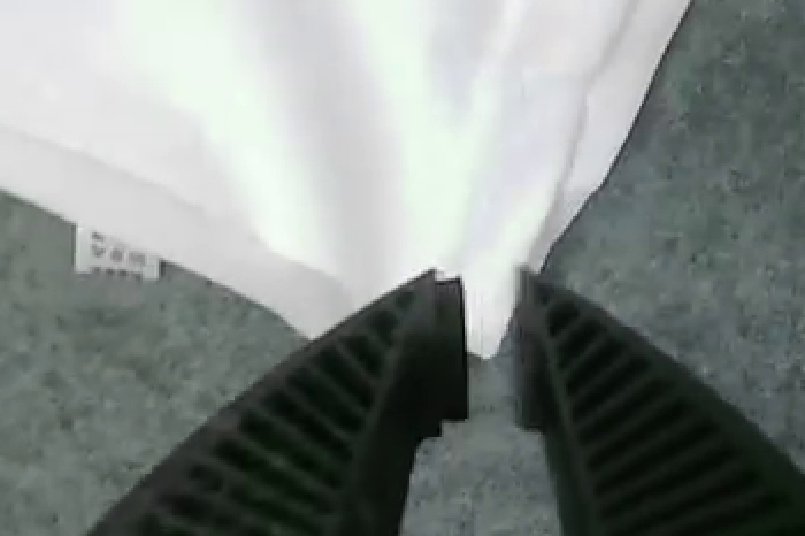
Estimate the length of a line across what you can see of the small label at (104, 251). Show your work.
Physical size ≈ 1.3 cm
Edges: (74, 248), (159, 258)
Size in the image = √((159 − 74)² + (258 − 248)²) = 86 px
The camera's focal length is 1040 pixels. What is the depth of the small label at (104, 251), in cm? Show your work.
Distance = focal length × physical size / size in the image = 1040 × 1.3 / 86 = 15.7 cm
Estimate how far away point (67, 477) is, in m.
0.174
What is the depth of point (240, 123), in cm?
16.3
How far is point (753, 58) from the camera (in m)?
0.176
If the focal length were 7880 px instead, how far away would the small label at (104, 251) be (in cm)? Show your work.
Distance = focal length × physical size / size in the image = 7880 × 1.3 / 86 = 119.1 cm
